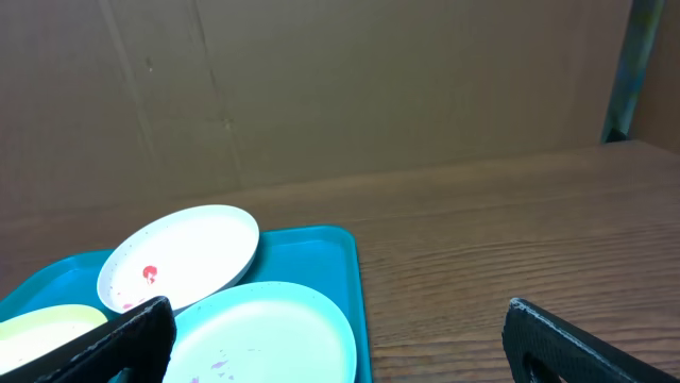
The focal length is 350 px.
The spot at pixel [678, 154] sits 534 millimeters from the camera.
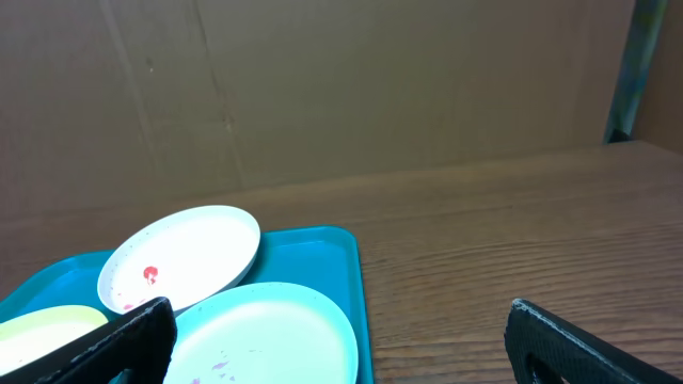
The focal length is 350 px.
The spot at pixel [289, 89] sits 574 millimeters from the camera.
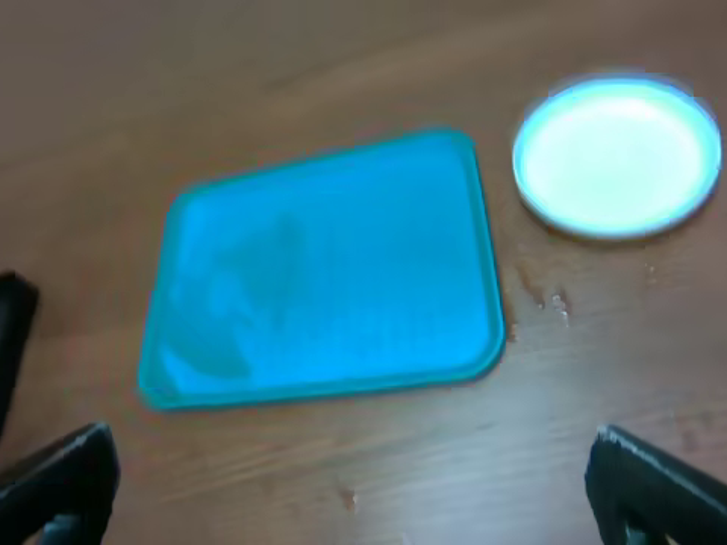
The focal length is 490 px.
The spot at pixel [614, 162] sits 513 millimeters from the camera.
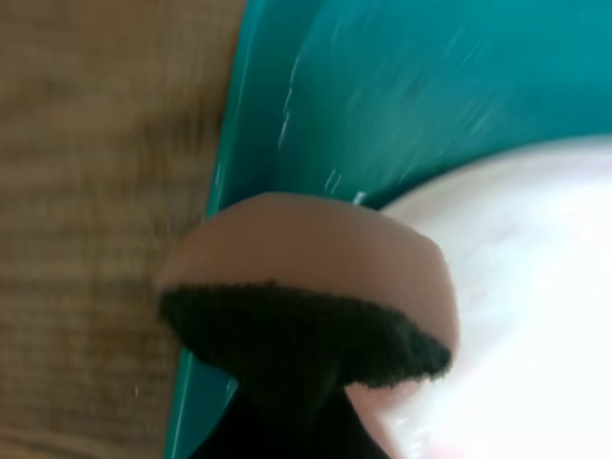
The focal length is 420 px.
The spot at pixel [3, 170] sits 131 millimeters from the camera.
